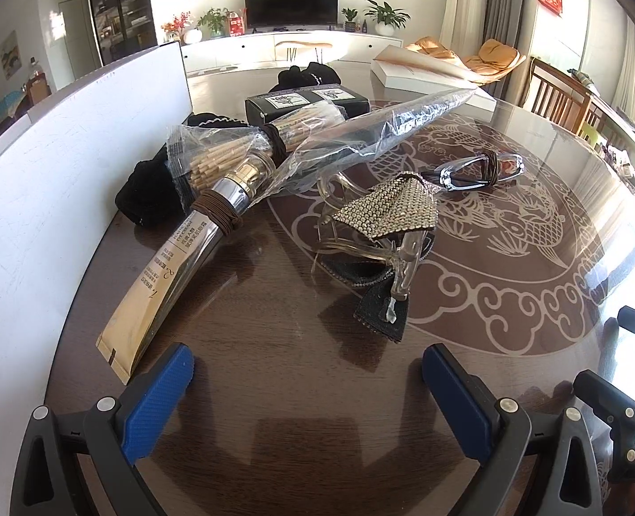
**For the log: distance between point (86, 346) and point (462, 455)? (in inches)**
7.8 in

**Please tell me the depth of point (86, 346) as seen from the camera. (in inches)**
4.2 in

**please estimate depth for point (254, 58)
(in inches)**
84.0 in

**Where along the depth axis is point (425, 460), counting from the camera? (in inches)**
3.3 in

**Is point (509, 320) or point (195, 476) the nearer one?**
point (195, 476)

